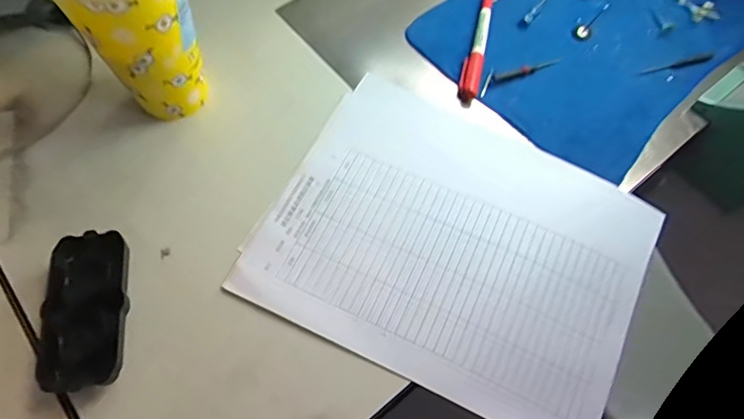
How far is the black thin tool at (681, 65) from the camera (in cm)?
48.9
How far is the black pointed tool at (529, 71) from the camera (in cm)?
47.9
